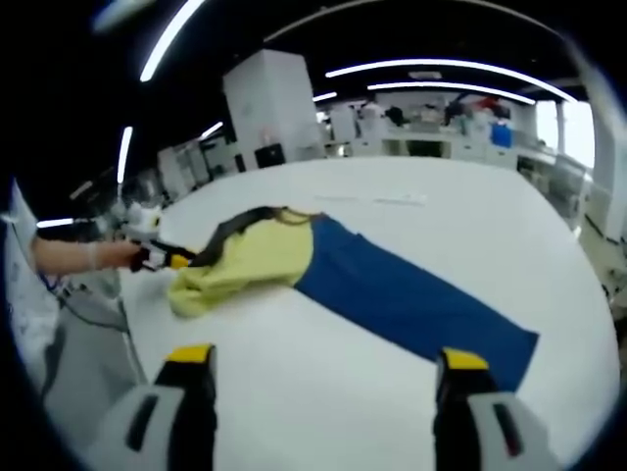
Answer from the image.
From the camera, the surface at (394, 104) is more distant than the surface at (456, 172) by 407.4 cm.
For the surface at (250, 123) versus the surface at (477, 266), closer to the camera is the surface at (477, 266).
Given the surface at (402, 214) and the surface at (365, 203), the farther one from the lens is the surface at (365, 203).
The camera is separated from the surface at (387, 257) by 30.3 cm.
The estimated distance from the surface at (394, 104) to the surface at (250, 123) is 462.9 cm.
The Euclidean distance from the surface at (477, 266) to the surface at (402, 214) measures 20.6 cm.
